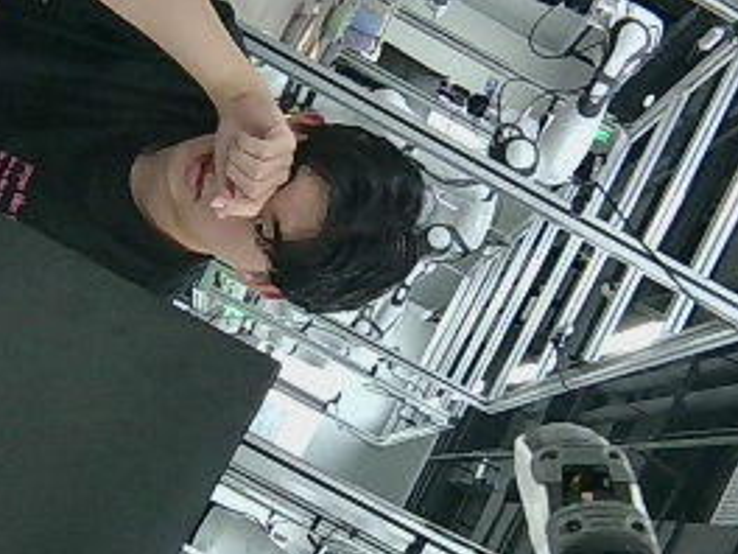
Input: From the camera, how far is the spot at pixel (336,211)?
Output: The photo places the spot at pixel (336,211) at a depth of 4.1 ft.
Input: From the camera, how far is the spot at pixel (51,205)?
Output: The photo places the spot at pixel (51,205) at a depth of 4.5 ft.
Input: From the camera, how far is the spot at pixel (43,547)?
Output: The photo places the spot at pixel (43,547) at a depth of 2.2 ft.
